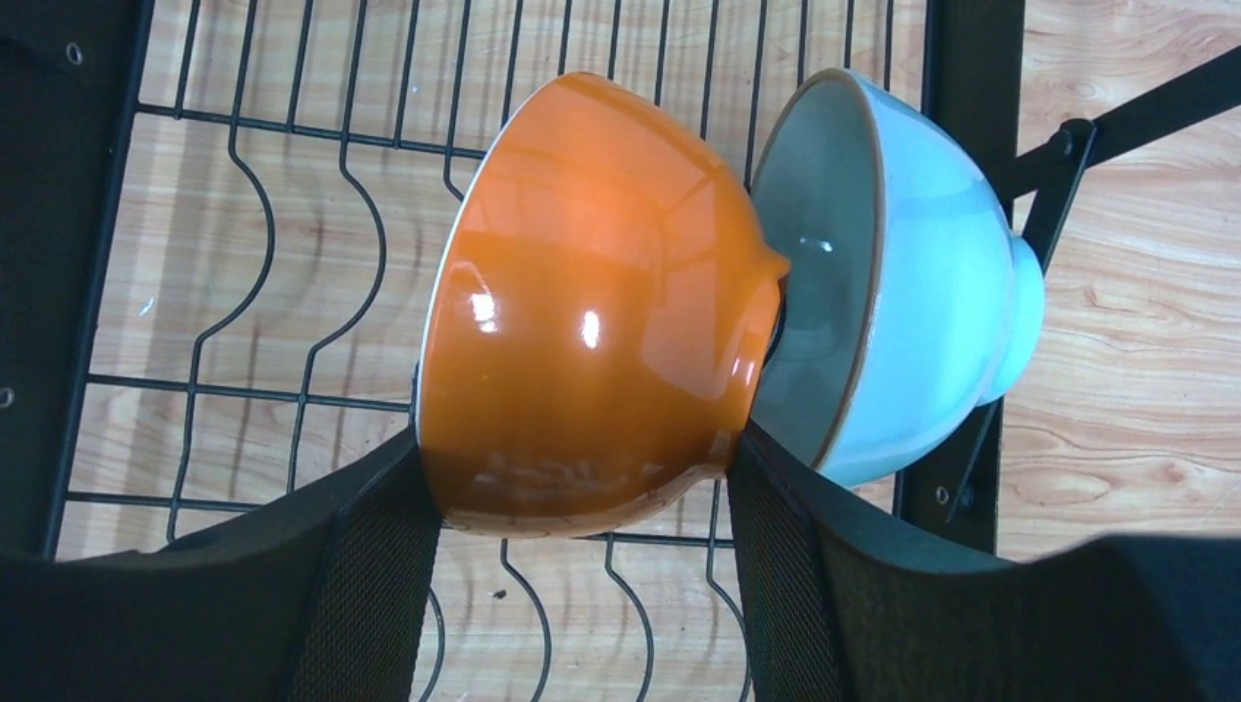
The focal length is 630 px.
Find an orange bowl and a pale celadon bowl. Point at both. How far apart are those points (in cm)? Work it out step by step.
Orange bowl: pixel (586, 307), depth ~ 11.0 cm
Pale celadon bowl: pixel (906, 293), depth ~ 12.8 cm
Difference across the image ~ 6.5 cm
Depth difference = 12.8 - 11.0 = 1.8 cm
Straight-line distance = sqrt(difference across the image**2 + depth difference**2) = sqrt(6.5**2 + 1.8**2) = 6.7 cm
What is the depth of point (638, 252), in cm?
11.4
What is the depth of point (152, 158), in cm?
22.7
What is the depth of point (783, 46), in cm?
25.5
